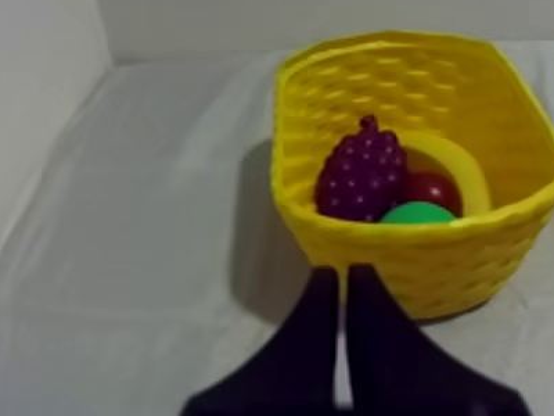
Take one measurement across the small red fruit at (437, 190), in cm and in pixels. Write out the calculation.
Physical size ≈ 4.3 cm
Edges: (406, 181), (460, 198)
Apparent size = √((460 − 406)² + (198 − 181)²) = 57 px
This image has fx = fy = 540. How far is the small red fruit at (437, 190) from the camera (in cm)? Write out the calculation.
Depth = focal length × physical size ÷ apparent size = 540 × 4.3 ÷ 57 = 40.7 cm
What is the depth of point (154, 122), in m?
0.587
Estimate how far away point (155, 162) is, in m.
0.527
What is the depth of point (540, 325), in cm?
33.2
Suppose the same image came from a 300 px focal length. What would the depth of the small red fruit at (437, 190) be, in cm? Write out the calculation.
Depth = focal length × physical size ÷ apparent size = 300 × 4.3 ÷ 57 = 22.6 cm
